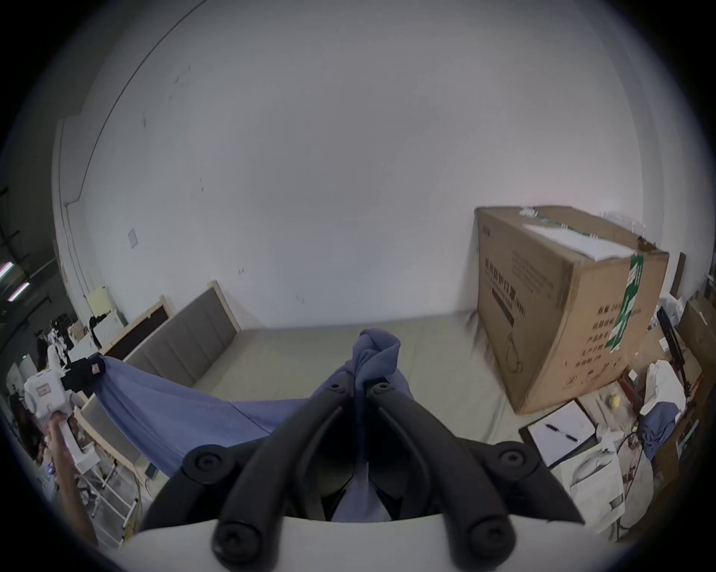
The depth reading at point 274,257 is 41 inches.
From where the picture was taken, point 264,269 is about 43 inches away.
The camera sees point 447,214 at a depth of 32 inches.
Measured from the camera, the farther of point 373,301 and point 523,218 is point 373,301.
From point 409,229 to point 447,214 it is 7 inches.
